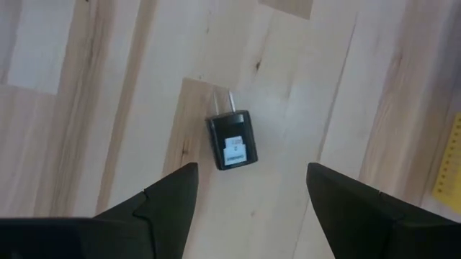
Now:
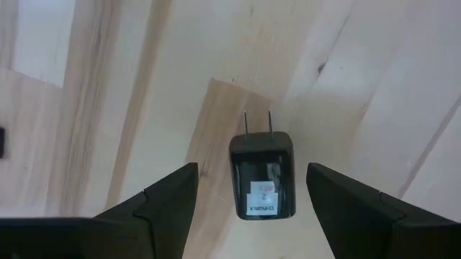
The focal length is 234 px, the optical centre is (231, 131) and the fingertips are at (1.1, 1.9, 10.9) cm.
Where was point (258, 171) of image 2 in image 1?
[229, 130]
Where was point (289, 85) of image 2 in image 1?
[239, 78]
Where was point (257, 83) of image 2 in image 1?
[217, 78]
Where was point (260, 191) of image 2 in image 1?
[232, 145]
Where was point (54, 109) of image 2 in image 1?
[48, 115]
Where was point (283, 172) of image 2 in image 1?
[246, 128]
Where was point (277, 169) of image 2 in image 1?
[242, 126]
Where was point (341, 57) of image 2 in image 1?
[269, 59]
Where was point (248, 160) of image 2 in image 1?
[221, 123]
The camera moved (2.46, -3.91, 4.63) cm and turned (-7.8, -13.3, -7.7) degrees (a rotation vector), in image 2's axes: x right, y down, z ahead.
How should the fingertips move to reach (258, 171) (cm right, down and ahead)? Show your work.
In image 1: (229, 130)
Lens distortion: small
With the camera's turn undone = (229, 130) rotated by (7.8, 13.3, 7.7) degrees = (287, 101)
Parallax in y = 101 - 171 = -70 px
Pixels from centre = 101 - 131 = -30 px
Depth = (focal length * move down - pixels from centre * move ahead) / parallax = (234 * (-3.91) - (-30) * 4.63) / (-70) = (-914.94 - (-138.9)) / (-70) = -776.04 / (-70) = 11.1 cm
Right of the camera = (x - centre x) * depth / focal length = (258 - 231) * 11.1 / 234 = 1.3 cm
Down from the camera = (y - centre y) * depth / focal length = (171 - 131) * 11.1 / 234 = 1.9 cm
Offset = (right, down, depth) - fingertips = (1.3, 1.9, 11.1) - (1.1, 1.9, 10.9) = (0.2, 0.0, 0.2) cm
Is that point where the fingertips would close? yes
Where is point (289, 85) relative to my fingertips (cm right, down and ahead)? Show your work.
In image 1: (239, 78)
Lens distortion: small
With the camera's turn undone = (239, 78) rotated by (7.8, 13.3, 7.7) degrees = (306, 46)
Parallax in y = 46 - 85 = -39 px
Pixels from centre = 46 - 131 = -85 px
Depth = (focal length * move down - pixels from centre * move ahead) / parallax = (234 * (-3.91) - (-85) * 4.63) / (-39) = (-914.94 - (-393.55)) / (-39) = -521.39 / (-39) = 13.4 cm
Right of the camera = (x - centre x) * depth / focal length = (289 - 231) * 13.4 / 234 = 3.3 cm
Down from the camera = (y - centre y) * depth / focal length = (85 - 131) * 13.4 / 234 = -2.6 cm
Offset = (right, down, depth) - fingertips = (3.3, -2.6, 13.4) - (1.1, 1.9, 10.9) = (2.2, -4.5, 2.5) cm
Is that point where the fingertips would close? no
